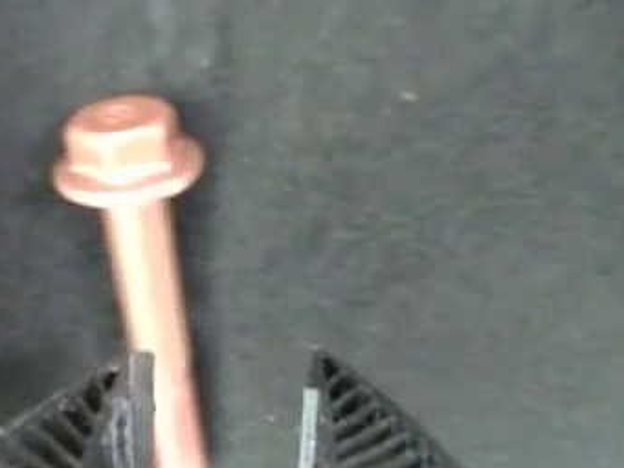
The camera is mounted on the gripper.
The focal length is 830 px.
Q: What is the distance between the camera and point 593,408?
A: Point 593,408 sits about 18.4 centimetres away.
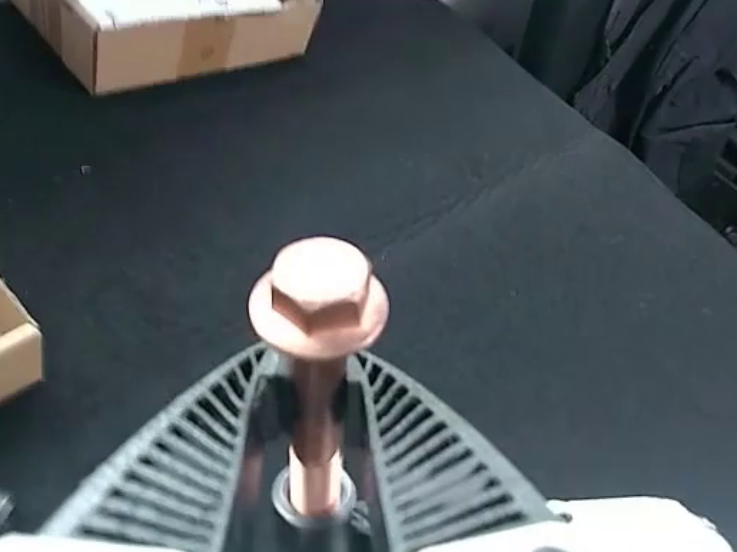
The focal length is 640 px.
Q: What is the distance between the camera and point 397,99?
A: Point 397,99 sits about 55.3 centimetres away.
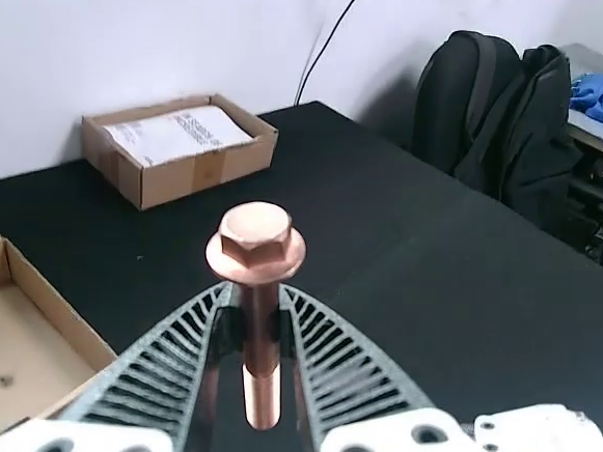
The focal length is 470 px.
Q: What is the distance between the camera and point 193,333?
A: Point 193,333 sits about 10.6 centimetres away.
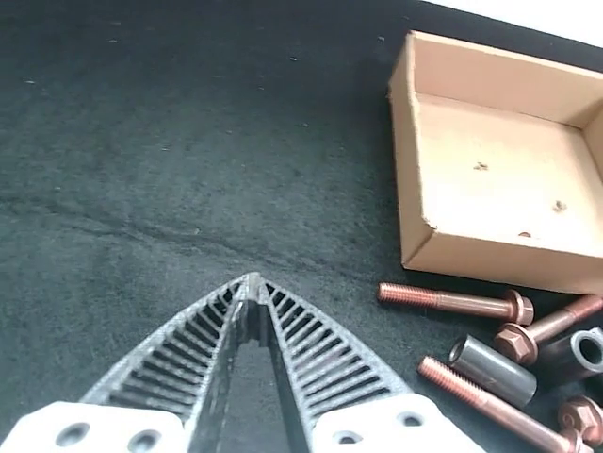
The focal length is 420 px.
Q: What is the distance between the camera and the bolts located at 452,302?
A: The bolts located at 452,302 sits about 20.5 centimetres away.
